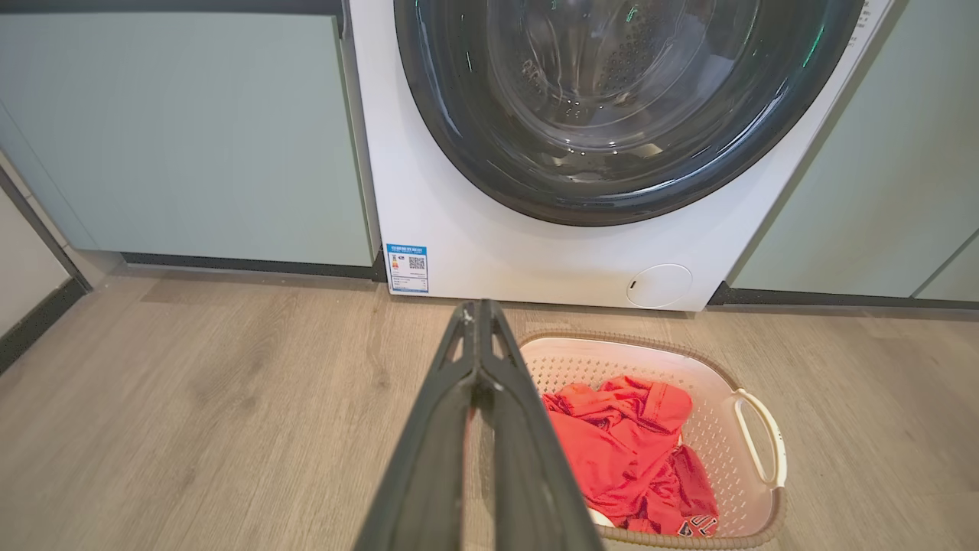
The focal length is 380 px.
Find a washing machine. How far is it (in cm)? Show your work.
Position in the image: (593, 127)
Edges: (369, 155), (803, 155)
Span in the image = 803 - 369 = 434 px
True span: about 60.8 cm
Depth = focal length * true span / span in the image = 380 * 60.8 / 434 = 53.2 cm
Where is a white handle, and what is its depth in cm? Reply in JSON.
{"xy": [776, 480], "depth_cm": 35.9}
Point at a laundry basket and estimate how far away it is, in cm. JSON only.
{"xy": [569, 358], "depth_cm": 52.4}
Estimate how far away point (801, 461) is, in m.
0.54
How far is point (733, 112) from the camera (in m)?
0.45
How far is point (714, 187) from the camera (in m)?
0.50
